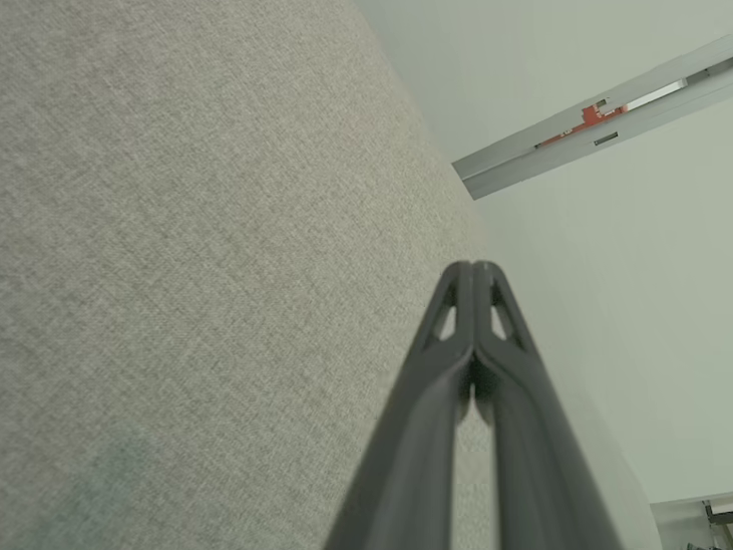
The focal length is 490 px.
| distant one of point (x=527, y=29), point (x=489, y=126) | point (x=489, y=126) |
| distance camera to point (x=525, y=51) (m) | 0.629 |
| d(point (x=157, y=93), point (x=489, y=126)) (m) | 0.592 |
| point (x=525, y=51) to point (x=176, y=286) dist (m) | 0.612 |
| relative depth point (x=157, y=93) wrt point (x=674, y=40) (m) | -0.356 |
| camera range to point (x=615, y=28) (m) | 0.573 |
